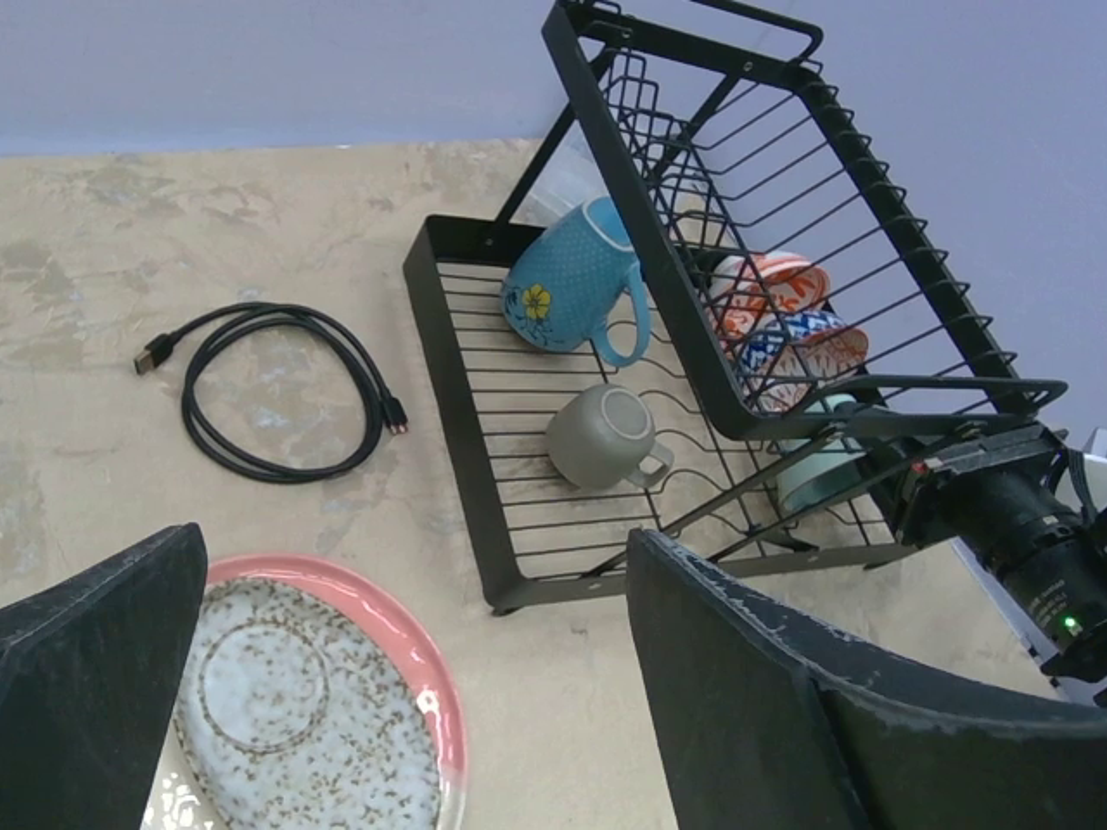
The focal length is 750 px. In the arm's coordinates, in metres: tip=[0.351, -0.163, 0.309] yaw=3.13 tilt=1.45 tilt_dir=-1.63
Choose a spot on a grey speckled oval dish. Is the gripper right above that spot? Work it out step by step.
Grey speckled oval dish: at (308, 744)
Where the gripper would land: (221, 770)
Error right in the picture ≈ 0.042 m
Error up in the picture ≈ 0.015 m
Picture right, in the arm's axes = (cos(yaw), sin(yaw)) = (cos(3.13), sin(3.13)) = (-1.000, 0.012)
Picture up, in the arm's axes = (-sin(yaw), cos(yaw)) = (-0.012, -1.000)
Move = error right × picture right + error up × picture up = 0.042 × (-1.000, 0.012) + 0.015 × (-0.012, -1.000) = (-0.042, -0.014) m
Target = tip + move = (0.351, -0.163) + (-0.042, -0.014) = (0.309, -0.177) m
Distance to move = √((-0.042)² + (-0.014)²) = 0.044 m
Lined up (within 0.02 m)? 0.044 ≥ 0.02, so no
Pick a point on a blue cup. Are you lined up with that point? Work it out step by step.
Blue cup: at (575, 272)
Where the gripper would land: (221, 770)
Error right in the picture ≈ 0.178 m
Error up in the picture ≈ 0.320 m
Picture right, in the arm's axes = (cos(yaw), sin(yaw)) = (cos(3.13), sin(3.13)) = (-1.000, 0.012)
Picture up, in the arm's axes = (-sin(yaw), cos(yaw)) = (-0.012, -1.000)
Move = error right × picture right + error up × picture up = 0.178 × (-1.000, 0.012) + 0.320 × (-0.012, -1.000) = (-0.182, -0.318) m
Target = tip + move = (0.351, -0.163) + (-0.182, -0.318) = (0.169, -0.481) m
Distance to move = √((-0.182)² + (-0.318)²) = 0.366 m
Lined up (within 0.02 m)? 0.366 ≥ 0.02, so no
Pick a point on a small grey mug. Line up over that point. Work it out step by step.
Small grey mug: at (599, 431)
Where the gripper would land: (221, 770)
Error right in the picture ≈ 0.204 m
Error up in the picture ≈ 0.211 m
Picture right, in the arm's axes = (cos(yaw), sin(yaw)) = (cos(3.13), sin(3.13)) = (-1.000, 0.012)
Picture up, in the arm's axes = (-sin(yaw), cos(yaw)) = (-0.012, -1.000)
Move = error right × picture right + error up × picture up = 0.204 × (-1.000, 0.012) + 0.211 × (-0.012, -1.000) = (-0.207, -0.209) m
Target = tip + move = (0.351, -0.163) + (-0.207, -0.209) = (0.144, -0.372) m
Distance to move = √((-0.207)² + (-0.209)²) = 0.294 m
Lined up already (within 0.02 m)? 0.294 ≥ 0.02, so no
